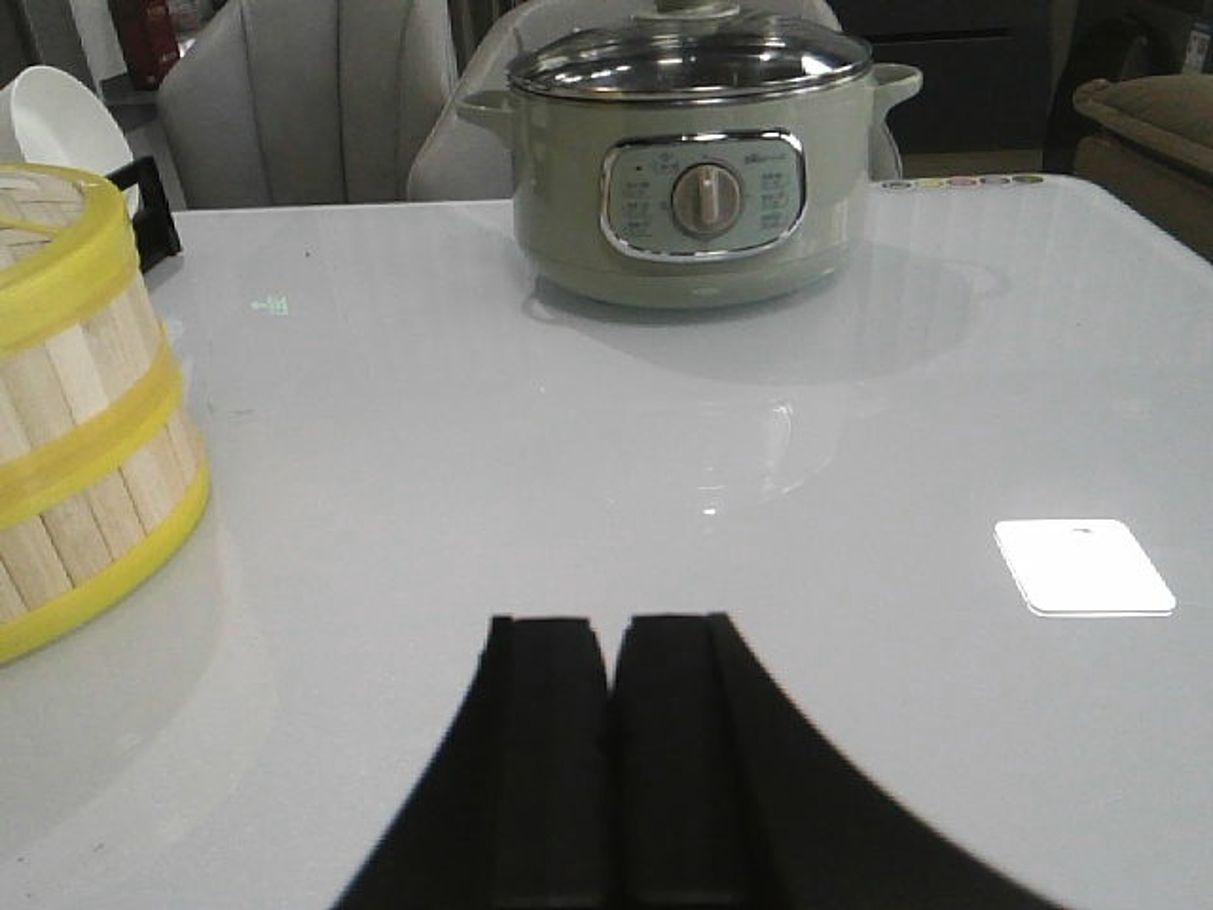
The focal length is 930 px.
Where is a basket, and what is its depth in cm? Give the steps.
Pixel: (103, 459)
Opposite edges: (104, 181), (104, 609)
Apparent size = 609 - 181 = 428 px
True size: about 18.1 cm
Depth = focal length * true size / apparent size = 930 * 18.1 / 428 = 39.3 cm
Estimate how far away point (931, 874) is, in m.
0.07
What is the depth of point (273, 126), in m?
1.49
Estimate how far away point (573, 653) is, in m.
0.11
